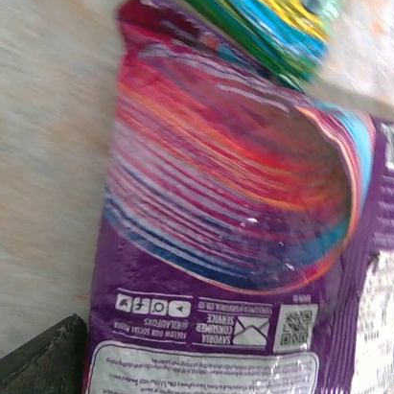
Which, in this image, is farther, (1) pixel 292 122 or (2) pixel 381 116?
(2) pixel 381 116

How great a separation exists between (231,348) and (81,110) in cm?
6.6

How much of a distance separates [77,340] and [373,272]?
3.28 inches

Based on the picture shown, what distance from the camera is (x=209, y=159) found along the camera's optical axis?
0.266 feet

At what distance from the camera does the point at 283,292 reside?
3.49 inches

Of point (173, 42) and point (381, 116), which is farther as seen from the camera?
point (381, 116)

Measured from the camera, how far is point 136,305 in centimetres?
7.9

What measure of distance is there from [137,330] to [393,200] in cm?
8.0

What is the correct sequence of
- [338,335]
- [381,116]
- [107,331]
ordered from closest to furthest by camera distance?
1. [107,331]
2. [338,335]
3. [381,116]

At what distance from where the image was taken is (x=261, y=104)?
8.6 centimetres

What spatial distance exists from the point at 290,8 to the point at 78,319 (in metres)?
0.092

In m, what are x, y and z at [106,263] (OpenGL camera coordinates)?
(-0.019, -0.014, -0.081)

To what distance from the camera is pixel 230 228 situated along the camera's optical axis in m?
0.083

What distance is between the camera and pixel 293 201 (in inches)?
3.51

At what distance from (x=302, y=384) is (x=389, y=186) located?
60 mm

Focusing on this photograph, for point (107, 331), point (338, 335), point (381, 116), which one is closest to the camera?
point (107, 331)

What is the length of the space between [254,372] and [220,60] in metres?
0.074

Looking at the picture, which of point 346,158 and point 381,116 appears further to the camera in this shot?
point 381,116

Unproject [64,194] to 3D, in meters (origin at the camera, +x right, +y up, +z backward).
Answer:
(-0.032, 0.001, -0.095)

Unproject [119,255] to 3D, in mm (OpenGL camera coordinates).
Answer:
(-16, -12, -80)

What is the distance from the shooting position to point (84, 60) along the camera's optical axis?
0.093 meters

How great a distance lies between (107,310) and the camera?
0.263 feet

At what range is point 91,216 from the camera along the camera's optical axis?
0.323 ft
